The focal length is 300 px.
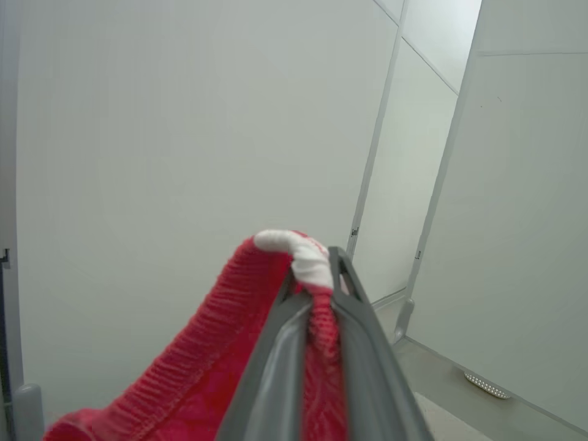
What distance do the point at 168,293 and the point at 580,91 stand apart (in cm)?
110.0

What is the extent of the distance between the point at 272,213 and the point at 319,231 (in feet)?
0.785

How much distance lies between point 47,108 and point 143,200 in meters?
0.206

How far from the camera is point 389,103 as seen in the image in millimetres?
1137

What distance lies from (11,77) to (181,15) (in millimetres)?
294

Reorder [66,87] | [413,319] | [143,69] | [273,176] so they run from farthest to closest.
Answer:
[413,319] → [273,176] → [143,69] → [66,87]

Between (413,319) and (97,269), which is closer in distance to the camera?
(97,269)

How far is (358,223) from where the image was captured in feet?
3.996

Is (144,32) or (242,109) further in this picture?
(242,109)

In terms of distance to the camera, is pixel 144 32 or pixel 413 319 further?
pixel 413 319

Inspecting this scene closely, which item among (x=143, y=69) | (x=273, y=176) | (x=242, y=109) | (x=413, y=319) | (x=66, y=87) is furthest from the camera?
(x=413, y=319)

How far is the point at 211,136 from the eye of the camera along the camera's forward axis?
0.694m

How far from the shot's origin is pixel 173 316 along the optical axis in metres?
0.749

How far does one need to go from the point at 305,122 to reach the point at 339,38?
269mm

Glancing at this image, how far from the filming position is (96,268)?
601 millimetres

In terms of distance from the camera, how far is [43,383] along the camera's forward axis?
0.584 meters

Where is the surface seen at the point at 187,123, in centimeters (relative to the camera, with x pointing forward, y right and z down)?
(65.0, -21.7, -19.8)

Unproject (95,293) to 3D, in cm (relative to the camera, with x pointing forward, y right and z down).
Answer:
(61.0, -38.1, 14.1)

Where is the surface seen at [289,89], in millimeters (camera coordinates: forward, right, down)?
(810, -11, -344)

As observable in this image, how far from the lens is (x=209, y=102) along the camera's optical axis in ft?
2.198

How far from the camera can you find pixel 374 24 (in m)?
0.983

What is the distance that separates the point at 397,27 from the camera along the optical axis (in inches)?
42.07

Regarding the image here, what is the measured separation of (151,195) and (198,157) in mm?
127
